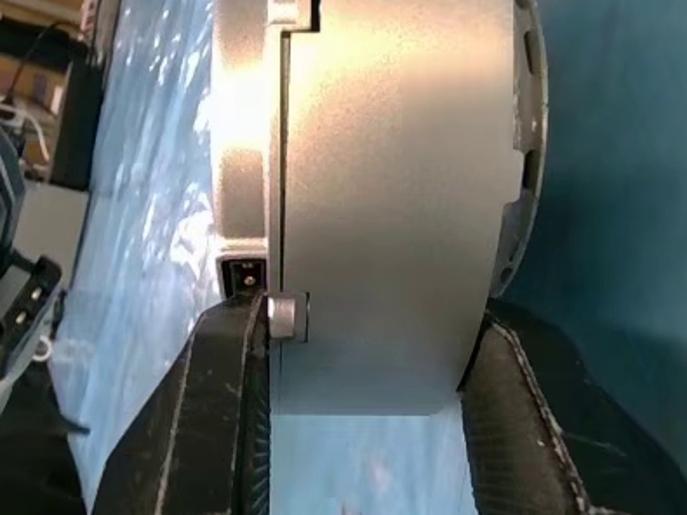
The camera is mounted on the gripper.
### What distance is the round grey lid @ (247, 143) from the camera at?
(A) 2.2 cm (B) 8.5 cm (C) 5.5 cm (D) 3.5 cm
B

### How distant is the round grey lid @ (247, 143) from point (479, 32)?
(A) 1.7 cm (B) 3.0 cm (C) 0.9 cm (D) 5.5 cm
B

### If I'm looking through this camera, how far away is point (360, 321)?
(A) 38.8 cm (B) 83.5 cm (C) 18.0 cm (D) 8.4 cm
D

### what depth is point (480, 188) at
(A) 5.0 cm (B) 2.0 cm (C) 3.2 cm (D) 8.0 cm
D

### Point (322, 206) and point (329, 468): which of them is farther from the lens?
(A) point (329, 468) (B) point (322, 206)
A

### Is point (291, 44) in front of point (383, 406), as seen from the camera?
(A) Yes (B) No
A

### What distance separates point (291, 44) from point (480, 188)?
2.7 cm

